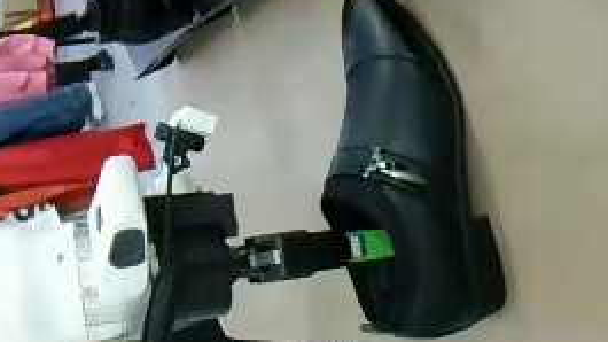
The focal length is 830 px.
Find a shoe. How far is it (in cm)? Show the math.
Pixel: (398, 180)
Opposite edges: (326, 179), (464, 145)
Apparent size = √((464 - 326)² + (179 - 145)²) = 142 px
True size ≈ 10.1 cm
Depth = focal length × true size / apparent size = 830 × 10.1 / 142 = 59.0 cm
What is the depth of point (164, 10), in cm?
81.6
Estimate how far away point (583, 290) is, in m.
0.530
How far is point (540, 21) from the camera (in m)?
0.520
